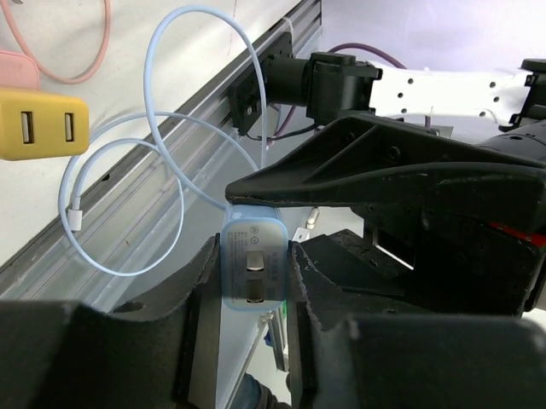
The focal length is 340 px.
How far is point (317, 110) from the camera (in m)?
0.423
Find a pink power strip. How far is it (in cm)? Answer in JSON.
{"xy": [20, 72], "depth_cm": 16.0}
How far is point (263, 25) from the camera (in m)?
0.453
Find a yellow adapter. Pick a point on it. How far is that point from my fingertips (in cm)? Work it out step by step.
Where the fingertips would meet: pixel (258, 246), depth ≈ 14.9 cm
Yellow adapter: pixel (43, 123), depth ≈ 13.2 cm
Ahead = object depth - fingertip depth = 13.2 - 14.9 = -1.7 cm
Right of the fingertips ≈ -8.6 cm
Down from the fingertips ≈ -5.1 cm
Distance = sqrt(ahead^2 + right^2 + down^2) = sqrt((-1.7)^2 + (-8.6)^2 + (-5.1)^2) = 10.1 cm
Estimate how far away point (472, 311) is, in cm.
14.5
